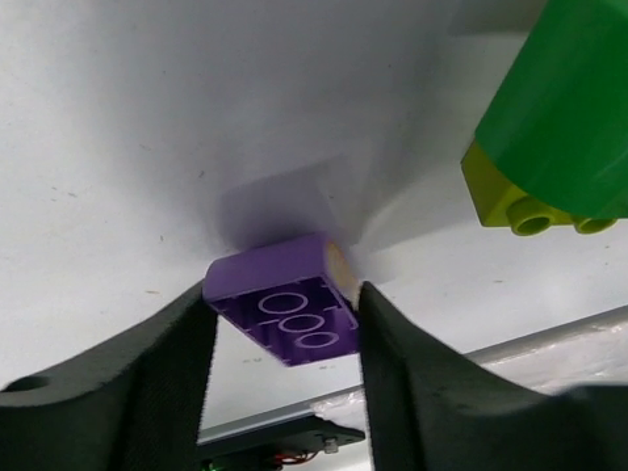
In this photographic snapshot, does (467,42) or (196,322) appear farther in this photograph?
(196,322)

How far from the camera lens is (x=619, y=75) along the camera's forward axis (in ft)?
0.211

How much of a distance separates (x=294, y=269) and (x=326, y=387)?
0.190 meters

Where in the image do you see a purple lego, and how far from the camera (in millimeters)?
(284, 299), 142 millimeters

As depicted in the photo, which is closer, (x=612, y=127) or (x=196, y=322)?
(x=612, y=127)

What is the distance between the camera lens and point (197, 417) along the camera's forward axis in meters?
0.127

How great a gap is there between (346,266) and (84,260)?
0.076m

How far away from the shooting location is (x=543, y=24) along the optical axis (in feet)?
0.231

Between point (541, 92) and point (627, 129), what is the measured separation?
0.012 metres

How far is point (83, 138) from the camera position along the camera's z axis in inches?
4.16

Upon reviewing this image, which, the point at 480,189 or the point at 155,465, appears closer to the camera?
the point at 155,465

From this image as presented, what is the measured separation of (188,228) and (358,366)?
158 mm

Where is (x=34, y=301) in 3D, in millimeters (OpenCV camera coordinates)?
(-92, 22, 166)

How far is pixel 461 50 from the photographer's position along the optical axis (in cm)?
9.7

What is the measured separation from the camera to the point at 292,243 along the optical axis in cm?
13.8

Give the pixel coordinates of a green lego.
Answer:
(603, 92)

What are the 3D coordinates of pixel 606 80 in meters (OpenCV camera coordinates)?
(0.038, -0.020, 0.066)

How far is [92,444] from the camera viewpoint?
64 millimetres

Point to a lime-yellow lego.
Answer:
(503, 186)

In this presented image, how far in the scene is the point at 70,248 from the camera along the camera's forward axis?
5.57 inches
